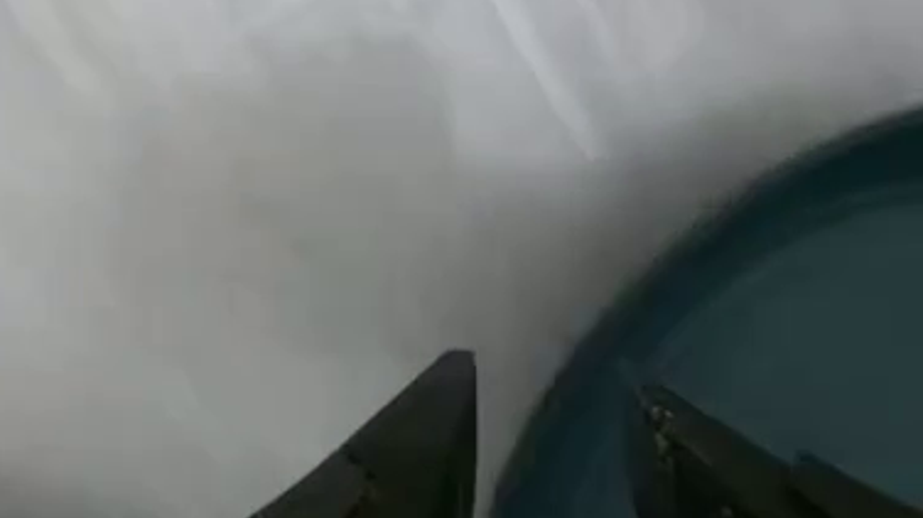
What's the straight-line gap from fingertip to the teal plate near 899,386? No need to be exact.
roughly 9 cm
